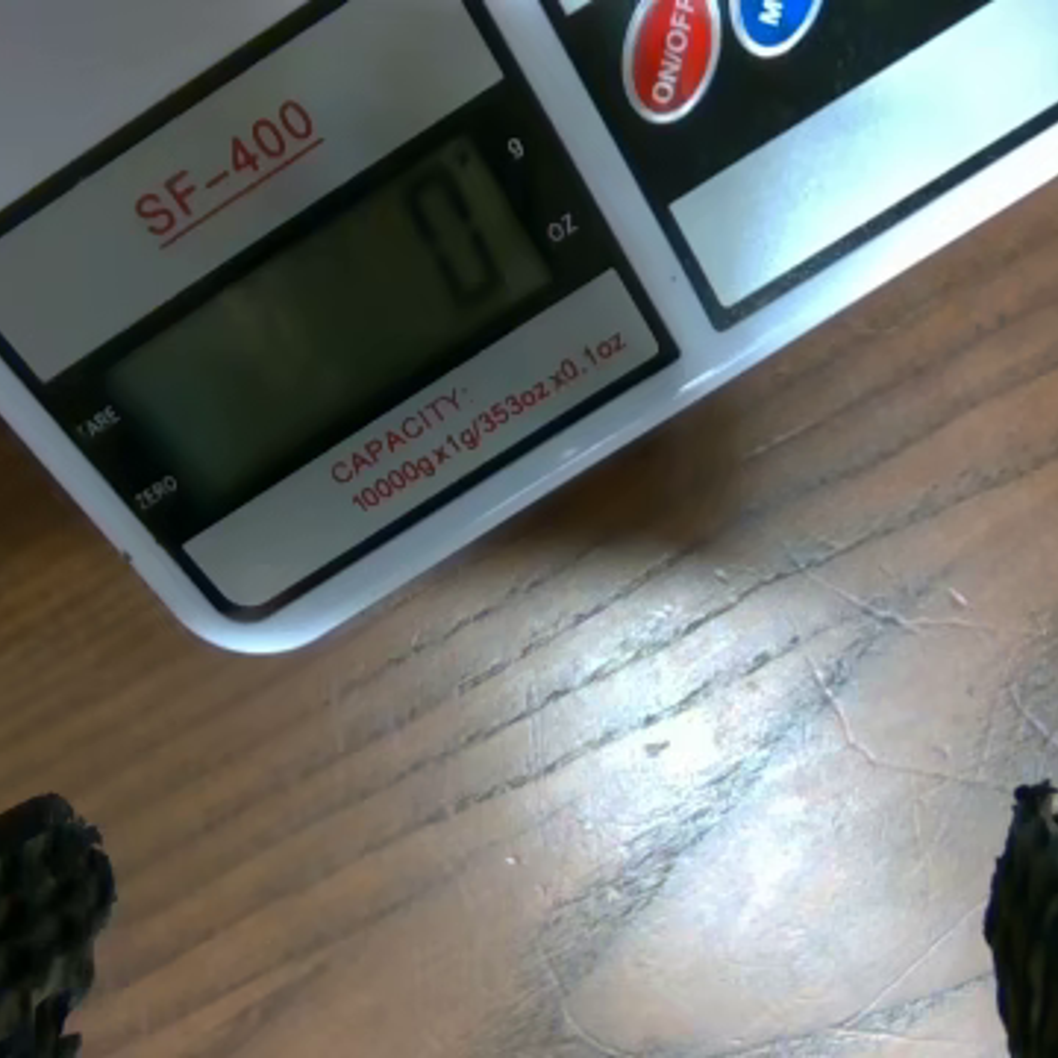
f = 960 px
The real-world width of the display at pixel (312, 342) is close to 0.022m.
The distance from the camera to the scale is 0.112m.
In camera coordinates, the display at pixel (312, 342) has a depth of 0.115m.
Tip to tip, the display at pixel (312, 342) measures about 0.052m.
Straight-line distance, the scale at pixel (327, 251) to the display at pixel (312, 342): 0.011m.
